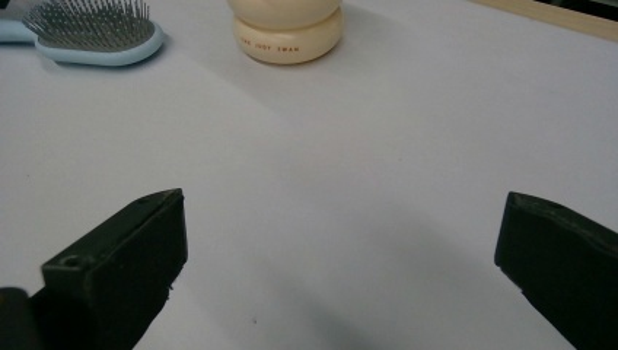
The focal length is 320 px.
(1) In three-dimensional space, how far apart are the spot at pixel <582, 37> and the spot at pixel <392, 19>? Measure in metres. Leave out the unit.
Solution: 0.175
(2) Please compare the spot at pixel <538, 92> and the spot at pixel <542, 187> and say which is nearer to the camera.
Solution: spot at pixel <542, 187>
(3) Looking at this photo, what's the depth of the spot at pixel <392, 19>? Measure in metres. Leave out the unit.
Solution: 0.328
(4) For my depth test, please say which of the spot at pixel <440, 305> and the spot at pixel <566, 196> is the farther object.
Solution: spot at pixel <566, 196>
